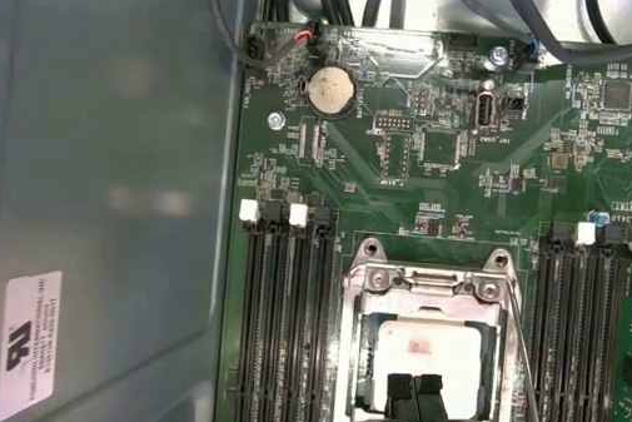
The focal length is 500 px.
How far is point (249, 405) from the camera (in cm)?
21.5
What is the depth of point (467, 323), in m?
0.209
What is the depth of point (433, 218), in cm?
21.4
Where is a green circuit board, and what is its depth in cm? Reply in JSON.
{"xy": [552, 162], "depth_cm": 21.0}
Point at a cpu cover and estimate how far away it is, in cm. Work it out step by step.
Pixel: (431, 288)
Opposite edges: (340, 336), (525, 342)
Apparent size = √((525 - 340)² + (342 - 336)²) = 185 px
True size ≈ 7.9 cm
Depth = focal length × true size / apparent size = 500 × 7.9 / 185 = 21.4 cm
